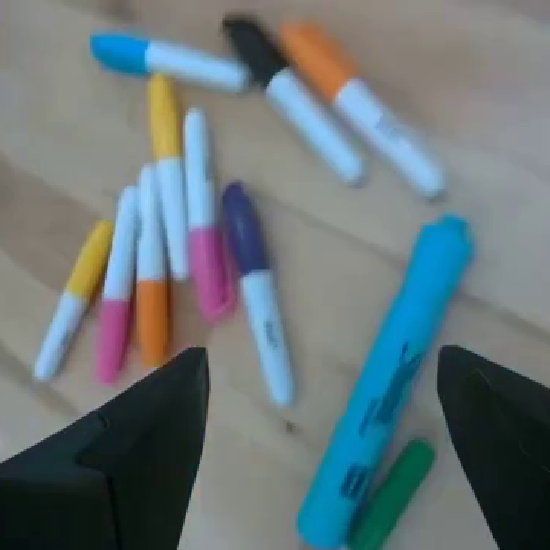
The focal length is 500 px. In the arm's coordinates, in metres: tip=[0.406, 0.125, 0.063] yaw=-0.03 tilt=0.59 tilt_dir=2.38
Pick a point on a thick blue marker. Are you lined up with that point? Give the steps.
Thick blue marker: pixel (384, 384)
Spot straight below the gripper: (387, 338)
Offset right in the image ≈ -0.002 m
Offset up in the image ≈ -0.015 m
Image right, in the arm's axes = (cos(yaw), sin(yaw)) = (cos(-0.03), sin(-0.03)) = (1.000, -0.030)
Image up, in the arm's axes = (-sin(yaw), cos(yaw)) = (0.030, 1.000)
Move = offset right × image right + offset up × image up = -0.002 × (1.000, -0.030) + (-0.015) × (0.030, 1.000) = (-0.002, -0.015) m
Goal = tip + move = (0.406, 0.125) + (-0.002, -0.015) = (0.404, 0.110) m
Distance to move = √((-0.002)² + (-0.015)²) = 0.015 m
Lined up (within 0.02 m)? 0.015 < 0.02, so yes
